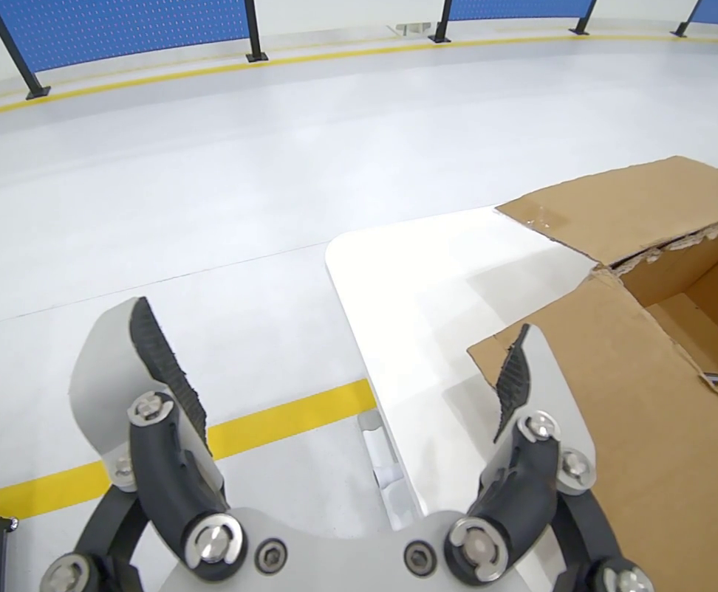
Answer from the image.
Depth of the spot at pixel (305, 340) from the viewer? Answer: around 115 cm
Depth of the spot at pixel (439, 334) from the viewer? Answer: around 41 cm
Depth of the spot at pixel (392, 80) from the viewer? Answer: around 231 cm
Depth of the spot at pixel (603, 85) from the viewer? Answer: around 255 cm
